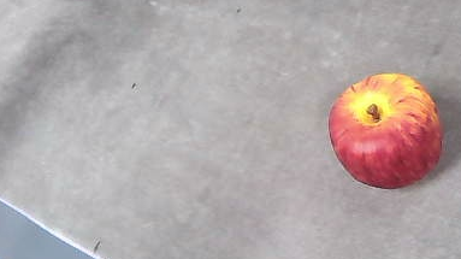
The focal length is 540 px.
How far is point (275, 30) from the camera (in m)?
0.481
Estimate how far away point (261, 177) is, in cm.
42.7
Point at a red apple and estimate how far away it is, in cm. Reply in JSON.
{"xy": [385, 130], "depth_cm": 33.1}
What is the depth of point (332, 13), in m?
0.464
